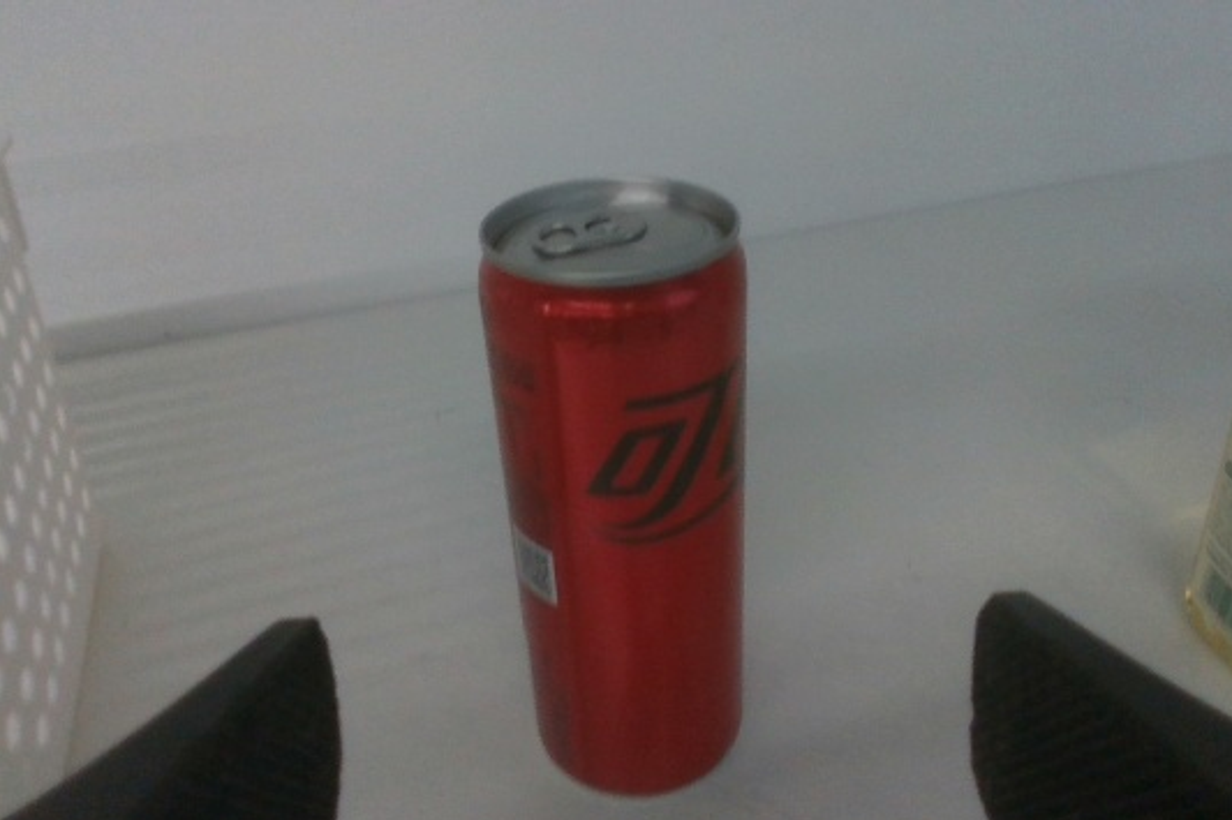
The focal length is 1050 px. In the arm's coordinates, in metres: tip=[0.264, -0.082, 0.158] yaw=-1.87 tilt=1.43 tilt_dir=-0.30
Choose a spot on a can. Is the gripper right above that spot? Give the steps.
Can: pixel (616, 500)
Going straight down, the gripper lands: below the picture
Offset right in the picture ≈ -0.007 m
Offset up in the picture ≈ 0.087 m
Picture right, in the arm's axes = (cos(yaw), sin(yaw)) = (cos(-1.87), sin(-1.87)) = (-0.295, -0.956)
Picture up, in the arm's axes = (-sin(yaw), cos(yaw)) = (0.956, -0.295)
Move = offset right · picture right + offset up · picture up = -0.007 · (-0.295, -0.956) + 0.087 · (0.956, -0.295) = (0.085, -0.019) m
New position = tip + move = (0.264, -0.082) + (0.085, -0.019) = (0.349, -0.101) m
Distance to move = √(0.085² + (-0.019)²) = 0.087 m
Lined up (within 0.02 m)? 0.087 ≥ 0.02, so no
